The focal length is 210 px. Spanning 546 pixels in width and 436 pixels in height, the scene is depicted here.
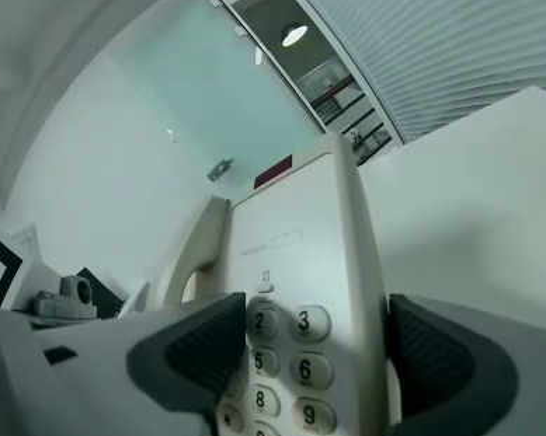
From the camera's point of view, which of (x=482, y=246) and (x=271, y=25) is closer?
(x=482, y=246)

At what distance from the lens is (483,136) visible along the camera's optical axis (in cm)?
19.1

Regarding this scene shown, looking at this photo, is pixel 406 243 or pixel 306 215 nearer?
pixel 306 215

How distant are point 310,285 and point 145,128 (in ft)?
5.518

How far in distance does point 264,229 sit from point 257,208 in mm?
15

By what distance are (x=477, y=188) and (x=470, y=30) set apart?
337 millimetres

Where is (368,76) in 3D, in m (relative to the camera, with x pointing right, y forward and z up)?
(0.308, 0.573, 0.481)

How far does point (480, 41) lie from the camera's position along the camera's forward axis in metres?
0.186

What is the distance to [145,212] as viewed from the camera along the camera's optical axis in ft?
5.061

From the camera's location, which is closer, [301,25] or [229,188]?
[229,188]

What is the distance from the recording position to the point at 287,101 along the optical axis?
1.337 m

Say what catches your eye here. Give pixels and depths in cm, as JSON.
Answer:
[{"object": "handset", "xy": [197, 247], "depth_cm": 13.3}]

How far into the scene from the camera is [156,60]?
1197 mm

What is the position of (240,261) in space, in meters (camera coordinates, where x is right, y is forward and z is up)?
(-0.019, 0.122, -0.025)

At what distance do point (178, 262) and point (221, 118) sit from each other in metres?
1.437

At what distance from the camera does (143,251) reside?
1650 mm

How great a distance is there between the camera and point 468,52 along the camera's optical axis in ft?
0.746

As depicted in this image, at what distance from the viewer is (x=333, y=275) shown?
8.2 centimetres
